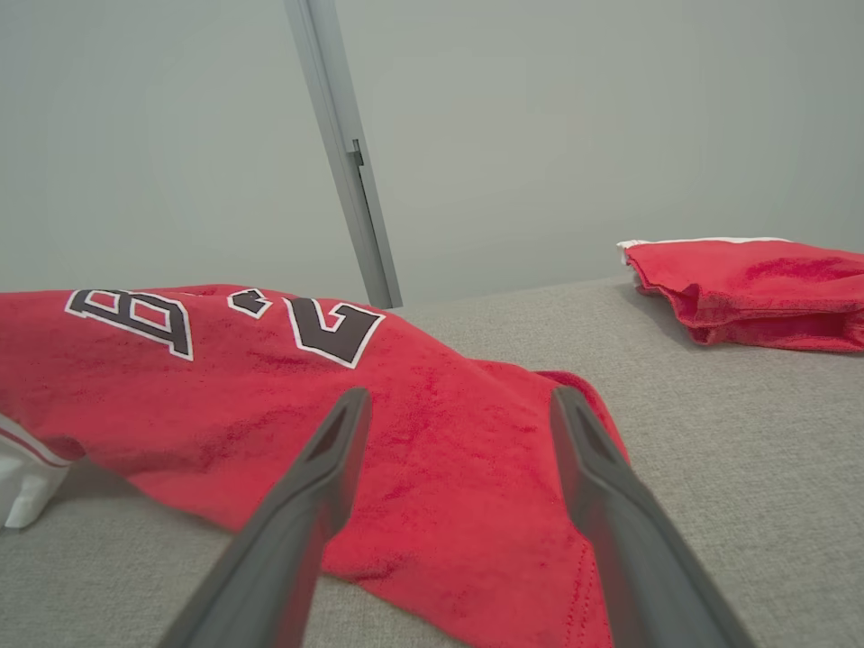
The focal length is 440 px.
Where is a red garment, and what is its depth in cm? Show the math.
Position in the image: (177, 383)
Endpoints: (224, 525), (300, 299)
Size in pixels = √((300 − 224)² + (525 − 299)²) = 238 px
Actual size ≈ 11.4 cm
Depth = focal length × actual size / size in pixels = 440 × 11.4 / 238 = 21.1 cm
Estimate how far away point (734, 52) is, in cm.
55.9
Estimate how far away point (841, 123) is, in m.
0.59
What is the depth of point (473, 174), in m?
0.65
